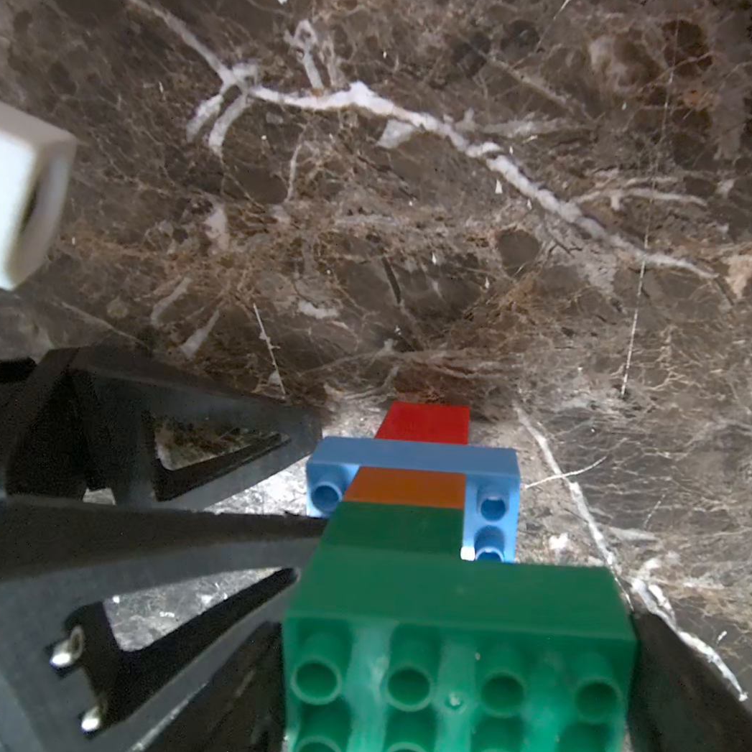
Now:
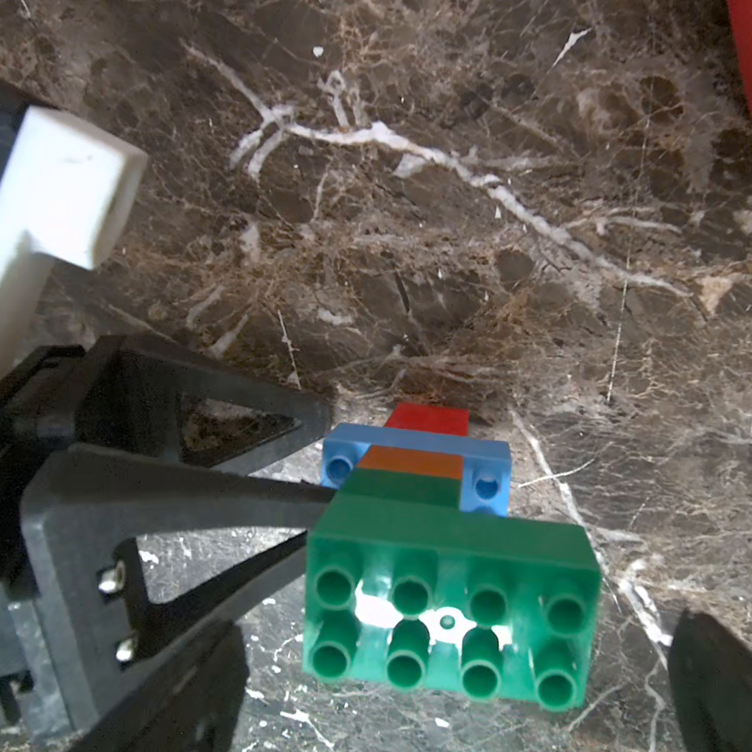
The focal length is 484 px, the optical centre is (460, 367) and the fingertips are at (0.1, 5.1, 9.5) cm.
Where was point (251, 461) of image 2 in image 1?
[234, 481]
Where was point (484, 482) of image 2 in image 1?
[490, 501]
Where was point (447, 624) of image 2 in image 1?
[454, 704]
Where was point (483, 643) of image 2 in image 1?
[498, 731]
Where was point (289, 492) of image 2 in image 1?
[270, 529]
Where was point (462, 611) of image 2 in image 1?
[471, 693]
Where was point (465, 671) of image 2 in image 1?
out of view
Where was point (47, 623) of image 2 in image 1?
out of view
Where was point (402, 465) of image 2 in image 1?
[396, 494]
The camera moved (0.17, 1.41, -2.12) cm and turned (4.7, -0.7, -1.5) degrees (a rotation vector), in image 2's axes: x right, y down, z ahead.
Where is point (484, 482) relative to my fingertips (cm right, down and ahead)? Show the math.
In image 1: (490, 501)
Lens distortion: small
Without the rotation = (490, 501) rotated by (-4.7, 0.7, 1.5) degrees = (493, 546)
Shift in y = 546 − 482 = 64 px
Pixels from centre = 546 − 367 = 179 px
Depth = (focal length × move down − pixels from centre × move ahead) ÷ shift = (484 × 1.41 − 179 × (-2.12)) ÷ 64 = (682.44 − (-379.48)) ÷ 64 = 1061.92 ÷ 64 = 16.6 cm
Right of the camera ≈ 0.8 cm
Down from the camera ≈ 3.7 cm
Offset = (right, down, depth) − fingertips = (0.8, 3.7, 16.6) − (0.1, 5.1, 9.5) = (0.7, -1.4, 7.1) cm
Between the fingers? no
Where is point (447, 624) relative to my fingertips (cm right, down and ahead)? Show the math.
In image 1: (454, 704)
Lens distortion: small
Without the rotation = (454, 704) rotated by (-4.7, 0.7, 1.5) degrees = (450, 766)
Shift in y = 766 − 624 = 142 px
Pixels from centre = 766 − 367 = 399 px
Depth = (focal length × move down − pixels from centre × move ahead) ÷ shift = (484 × 1.41 − 399 × (-2.12)) ÷ 142 = (682.44 − (-845.88)) ÷ 142 = 1528.32 ÷ 142 = 10.8 cm
Right of the camera ≈ -0.3 cm
Down from the camera ≈ 5.4 cm
Offset = (right, down, depth) − fingertips = (-0.3, 5.4, 10.8) − (0.1, 5.1, 9.5) = (-0.4, 0.3, 1.3) cm
Between the fingers? maybe
